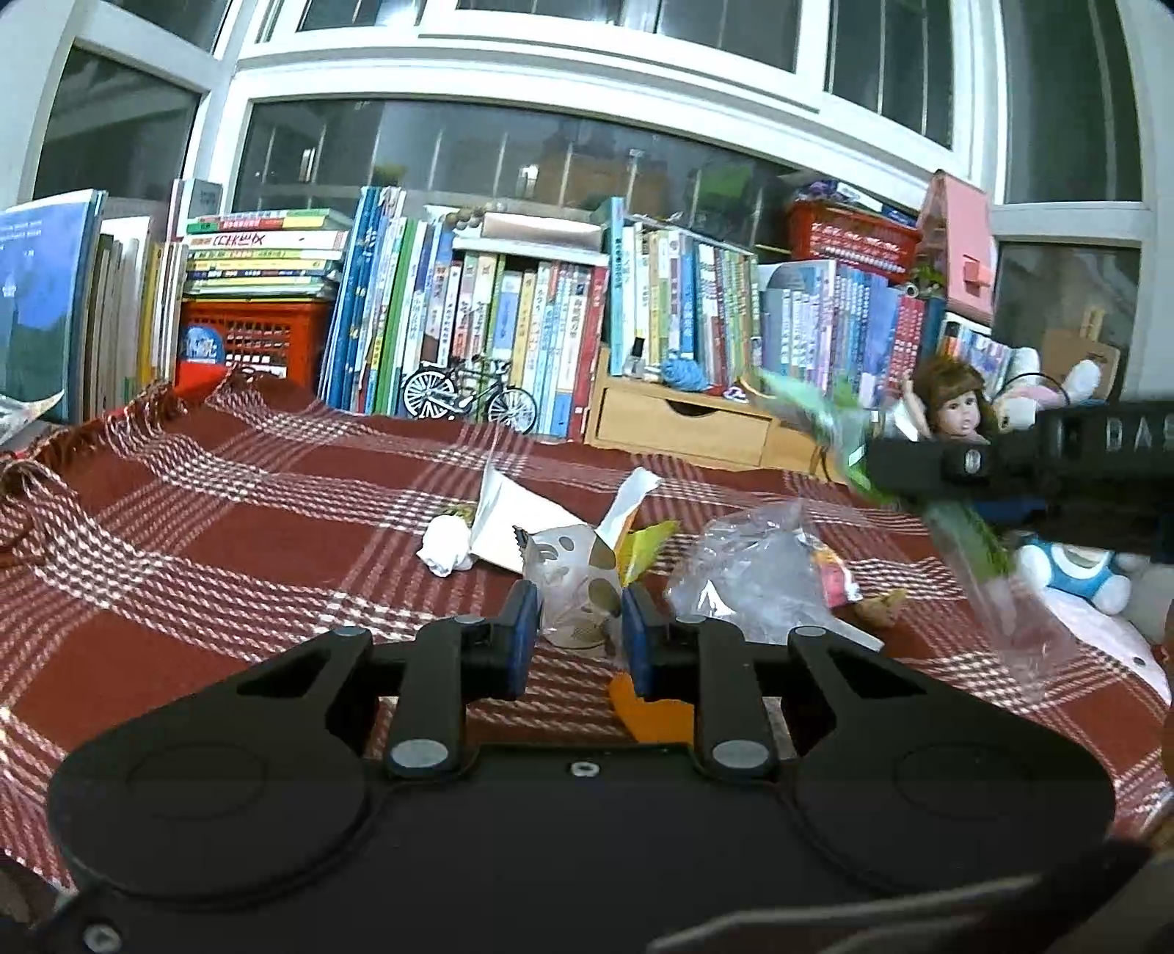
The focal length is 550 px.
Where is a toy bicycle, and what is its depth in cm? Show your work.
Location: (470, 393)
Edge pixels: (403, 379), (534, 398)
Apparent size = √((534 - 403)² + (398 - 379)²) = 132 px
Physical size ≈ 17.6 cm
Distance = focal length × physical size / apparent size = 550 × 17.6 / 132 = 73.3 cm
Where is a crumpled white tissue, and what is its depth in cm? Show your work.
Location: (446, 547)
Edge pixels: (442, 515), (445, 576)
Apparent size = √((445 - 442)² + (576 - 515)²) = 61 px
Physical size ≈ 3.8 cm
Distance = focal length × physical size / apparent size = 550 × 3.8 / 61 = 34.3 cm
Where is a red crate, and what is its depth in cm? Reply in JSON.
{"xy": [250, 338], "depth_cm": 61.3}
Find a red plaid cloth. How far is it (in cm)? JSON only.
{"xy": [221, 514], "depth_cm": 32.9}
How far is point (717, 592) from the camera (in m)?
0.282
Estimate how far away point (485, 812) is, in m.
0.049
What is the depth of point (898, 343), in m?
0.734
